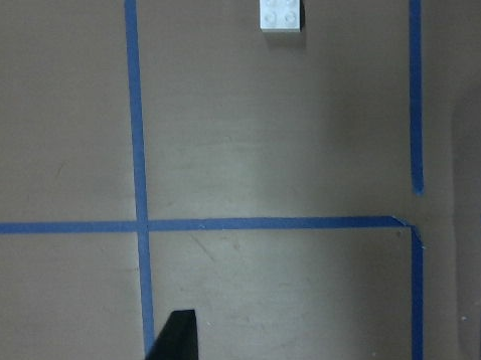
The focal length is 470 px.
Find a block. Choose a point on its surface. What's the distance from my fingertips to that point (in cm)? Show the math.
Where the fingertips would meet: at (341, 314), depth: about 16.0 cm
Block: at (283, 9), depth: about 37.7 cm
Ahead = object depth - fingertip depth = 37.7 - 16.0 = 21.7 cm
Right of the fingertips: about -3.0 cm
Down from the fingertips: about -16.8 cm
Distance = sqrt(ahead^2 + right^2 + down^2) = sqrt(21.7^2 + (-3.0)^2 + (-16.8)^2) = 27.6 cm
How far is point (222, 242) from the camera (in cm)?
41.6
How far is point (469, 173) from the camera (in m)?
0.406
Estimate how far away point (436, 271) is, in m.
0.414
